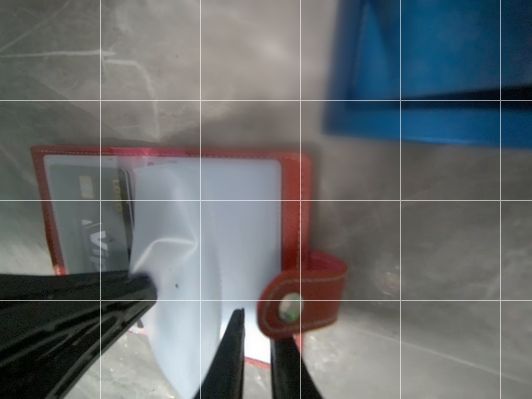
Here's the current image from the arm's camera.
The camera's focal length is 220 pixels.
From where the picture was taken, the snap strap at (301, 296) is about 3 in away.
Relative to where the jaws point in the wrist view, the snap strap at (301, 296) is 1 in up.
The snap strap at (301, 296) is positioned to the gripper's right.
